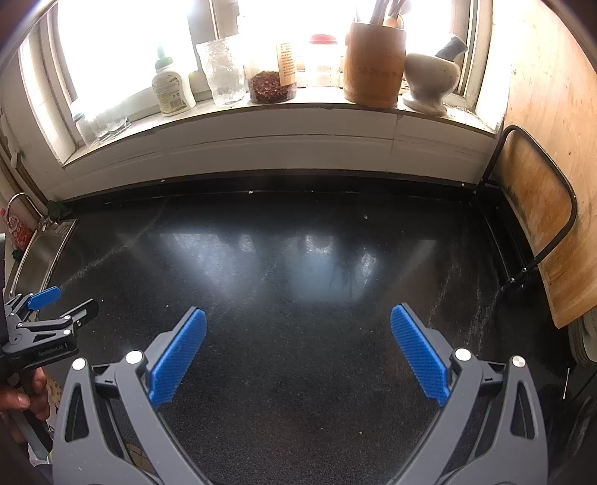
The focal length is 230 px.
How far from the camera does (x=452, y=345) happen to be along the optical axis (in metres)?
0.249

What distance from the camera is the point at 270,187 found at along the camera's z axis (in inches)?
16.97

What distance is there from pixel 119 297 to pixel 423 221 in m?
0.579

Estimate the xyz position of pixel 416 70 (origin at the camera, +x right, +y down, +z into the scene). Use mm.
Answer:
(177, -267, 238)

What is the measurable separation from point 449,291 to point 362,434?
24.5 centimetres

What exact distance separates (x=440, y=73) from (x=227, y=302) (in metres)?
0.472

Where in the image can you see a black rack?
(570, 218)

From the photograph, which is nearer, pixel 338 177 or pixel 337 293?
pixel 337 293

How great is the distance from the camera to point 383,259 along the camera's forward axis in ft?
1.111

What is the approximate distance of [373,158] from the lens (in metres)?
0.375

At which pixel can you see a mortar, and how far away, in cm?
(428, 82), 24.4 cm

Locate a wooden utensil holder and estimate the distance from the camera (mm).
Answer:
(373, 62), 230 mm

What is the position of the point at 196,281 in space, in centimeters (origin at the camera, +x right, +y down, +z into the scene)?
(-16.3, 5.8, 33.1)

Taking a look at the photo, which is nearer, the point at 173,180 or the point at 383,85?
the point at 383,85

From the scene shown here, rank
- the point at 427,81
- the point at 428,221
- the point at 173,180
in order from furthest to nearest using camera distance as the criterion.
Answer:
the point at 173,180 → the point at 428,221 → the point at 427,81

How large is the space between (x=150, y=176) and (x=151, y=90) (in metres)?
0.201

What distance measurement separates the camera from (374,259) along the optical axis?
0.340m

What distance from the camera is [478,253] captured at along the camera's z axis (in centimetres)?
33.0

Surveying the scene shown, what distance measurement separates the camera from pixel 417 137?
0.325 meters

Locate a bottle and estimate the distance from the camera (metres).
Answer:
(171, 89), 0.295 metres

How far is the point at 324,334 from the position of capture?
0.279 m
